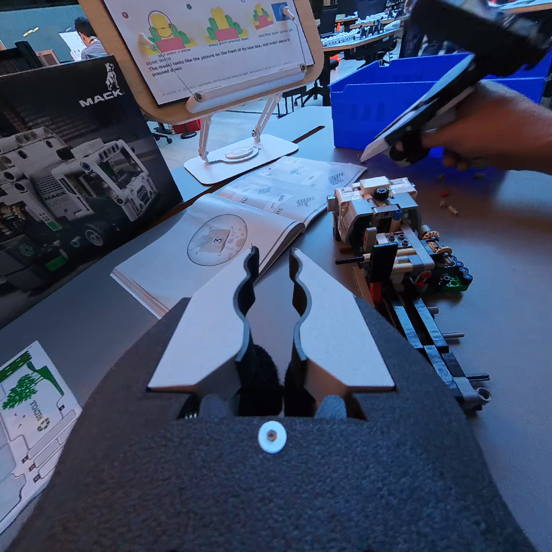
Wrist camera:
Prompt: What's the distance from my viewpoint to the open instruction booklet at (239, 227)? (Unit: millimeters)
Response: 300 mm

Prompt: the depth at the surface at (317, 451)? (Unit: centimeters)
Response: 4.8 cm

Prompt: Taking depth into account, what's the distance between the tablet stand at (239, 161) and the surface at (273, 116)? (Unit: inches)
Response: 127.8 in

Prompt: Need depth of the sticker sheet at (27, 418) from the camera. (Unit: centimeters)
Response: 18.9 cm

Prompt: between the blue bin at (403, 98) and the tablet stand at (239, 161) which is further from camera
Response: the tablet stand

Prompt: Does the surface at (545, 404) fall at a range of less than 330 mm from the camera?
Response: yes

